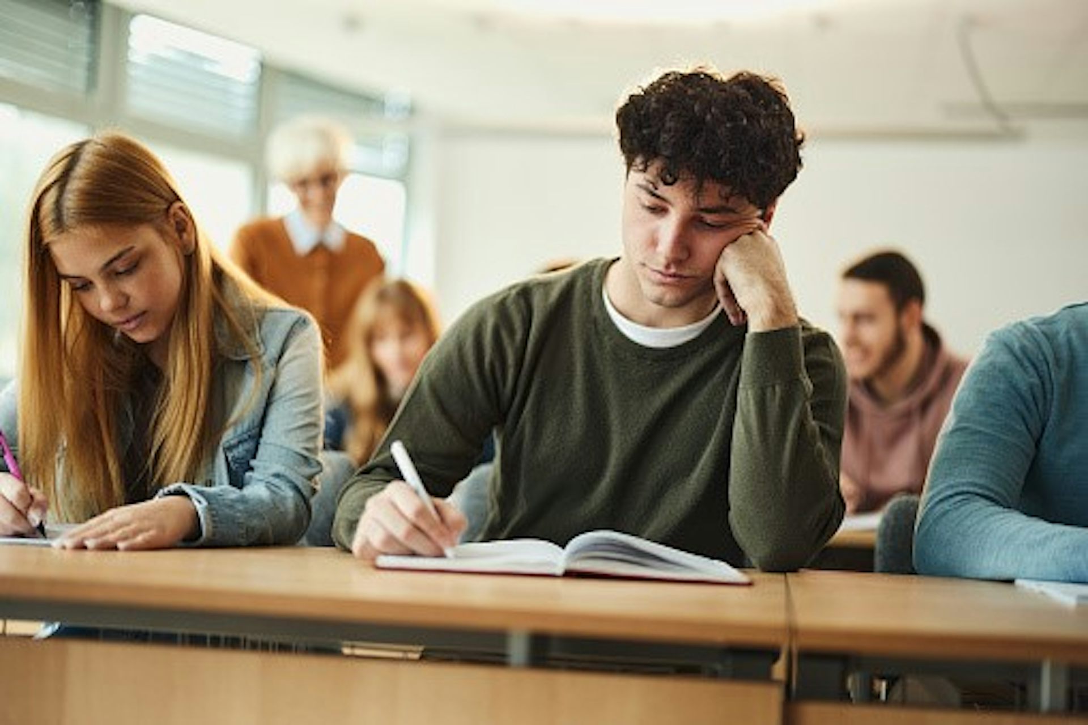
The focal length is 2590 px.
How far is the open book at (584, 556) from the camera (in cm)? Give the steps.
Endpoints: (374, 561), (748, 575)
Actual size ≈ 31.4 cm
Size in pixels = √((748 − 374)² + (575 − 561)²) = 374 px
Distance = focal length × actual size ÷ size in pixels = 2590 × 31.4 ÷ 374 = 217.4 cm
